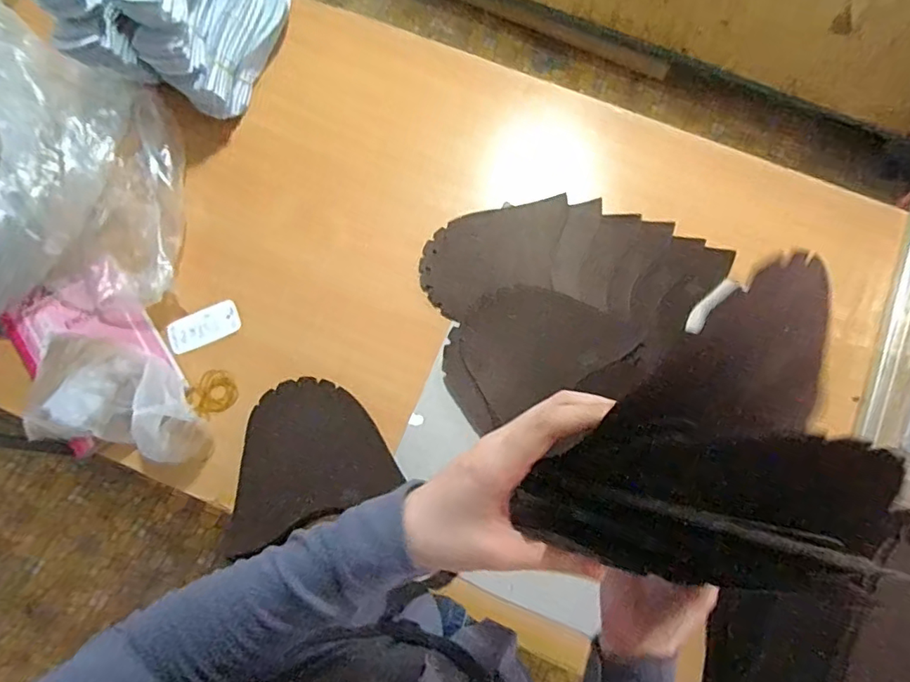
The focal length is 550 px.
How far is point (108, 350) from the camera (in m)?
0.715
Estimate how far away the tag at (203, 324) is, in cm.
81.7
